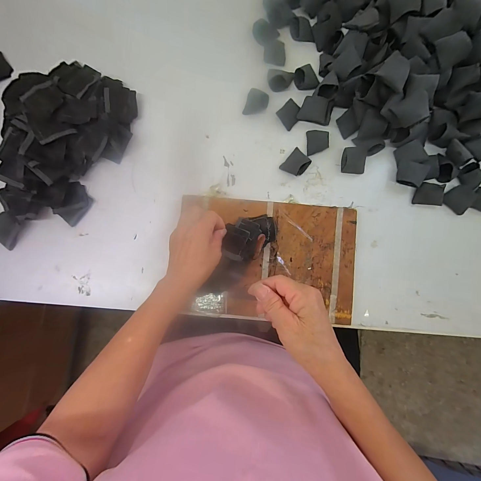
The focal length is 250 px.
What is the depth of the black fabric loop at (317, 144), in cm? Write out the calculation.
Edges: (312, 130), (312, 155)
True span ~ 4.1 cm
Span in the image = 155 - 130 = 25 px
Depth = focal length * true span / span in the image = 250 * 4.1 / 25 = 41.0 cm
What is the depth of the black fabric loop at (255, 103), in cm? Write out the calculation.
Edges: (256, 88), (247, 115)
True span ~ 4.7 cm
Span in the image = sqrt((256 - 247)**2 + (115 - 88)**2) = 28 px
Depth = focal length * true span / span in the image = 250 * 4.7 / 28 = 42.0 cm
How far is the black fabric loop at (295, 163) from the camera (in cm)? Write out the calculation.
Edges: (298, 148), (280, 169)
True span ~ 4.5 cm
Span in the image = sqrt((298 - 280)**2 + (169 - 148)**2) = 28 px
Depth = focal length * true span / span in the image = 250 * 4.5 / 28 = 40.2 cm
